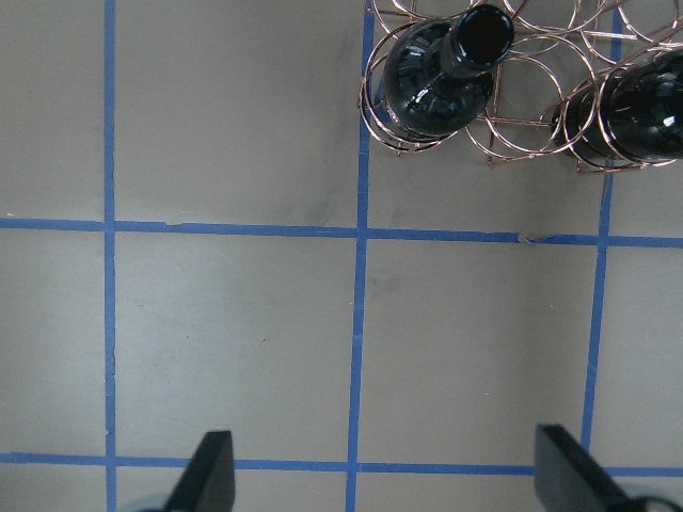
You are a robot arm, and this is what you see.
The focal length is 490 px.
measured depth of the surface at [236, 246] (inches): 18.9
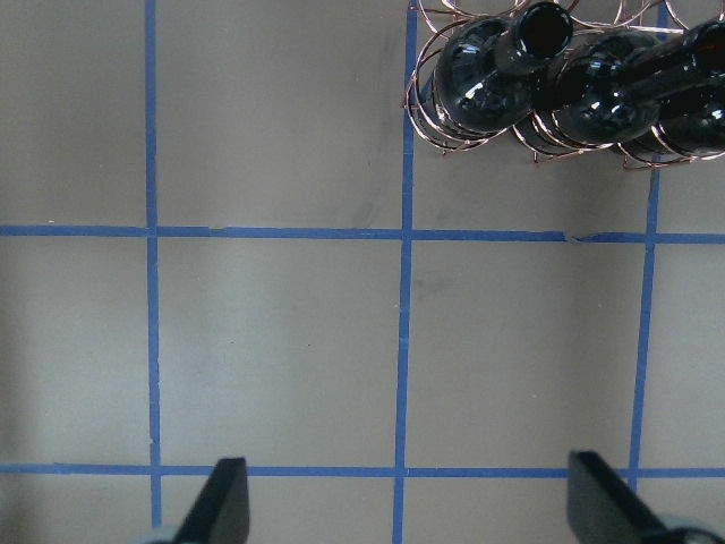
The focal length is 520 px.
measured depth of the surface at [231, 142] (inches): 19.5
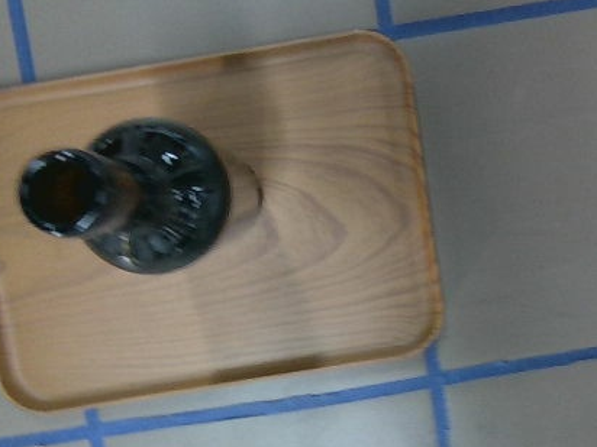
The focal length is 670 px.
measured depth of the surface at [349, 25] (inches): 18.0
